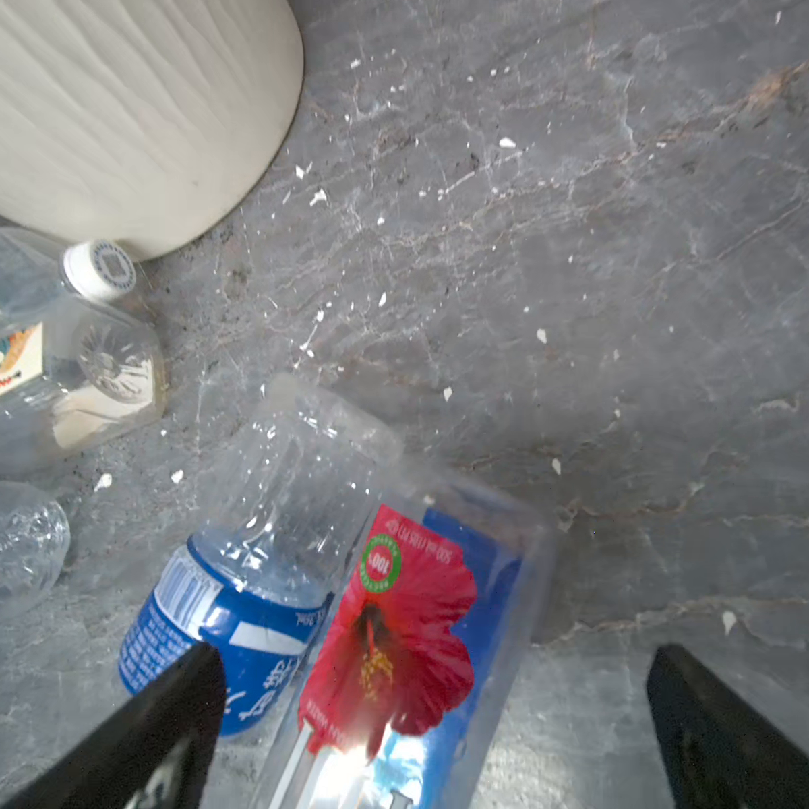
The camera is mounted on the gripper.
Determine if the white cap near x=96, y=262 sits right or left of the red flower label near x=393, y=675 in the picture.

left

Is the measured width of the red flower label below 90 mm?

yep

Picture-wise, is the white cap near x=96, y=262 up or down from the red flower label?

up

